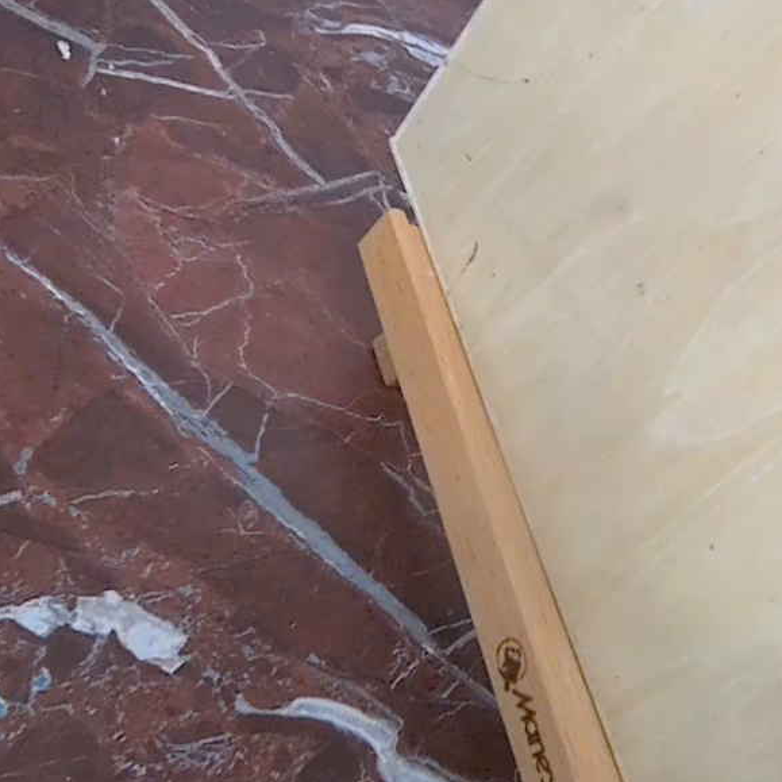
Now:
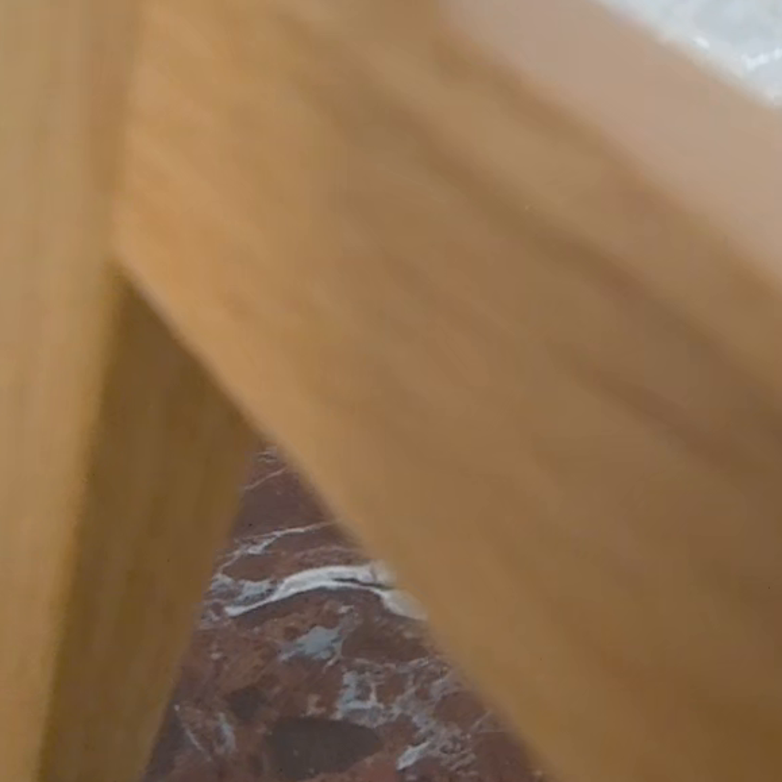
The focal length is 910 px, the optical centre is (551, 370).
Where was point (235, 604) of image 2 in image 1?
[320, 27]
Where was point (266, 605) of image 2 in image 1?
[339, 33]
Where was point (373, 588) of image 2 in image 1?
[402, 42]
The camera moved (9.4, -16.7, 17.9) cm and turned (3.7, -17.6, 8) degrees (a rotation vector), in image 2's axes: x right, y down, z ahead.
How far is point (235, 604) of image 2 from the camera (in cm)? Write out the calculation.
Match in image 1: (320, 27)
Lens distortion: small, but non-square pixels can throw off triangulation
Estimated depth ≈ 24.6 cm
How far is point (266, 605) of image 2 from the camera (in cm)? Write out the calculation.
Match in image 1: (339, 33)
Lens distortion: small, but non-square pixels can throw off triangulation
Estimated depth ≈ 24.6 cm
